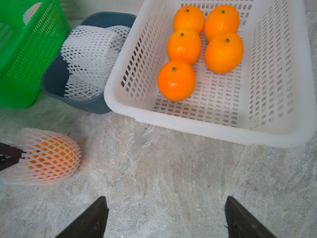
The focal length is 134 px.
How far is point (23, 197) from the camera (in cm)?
26.6
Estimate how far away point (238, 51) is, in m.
0.256
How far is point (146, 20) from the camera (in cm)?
25.6
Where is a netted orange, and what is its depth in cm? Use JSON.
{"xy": [51, 157], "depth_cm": 22.0}
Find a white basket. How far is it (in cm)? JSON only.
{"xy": [206, 127], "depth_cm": 16.2}
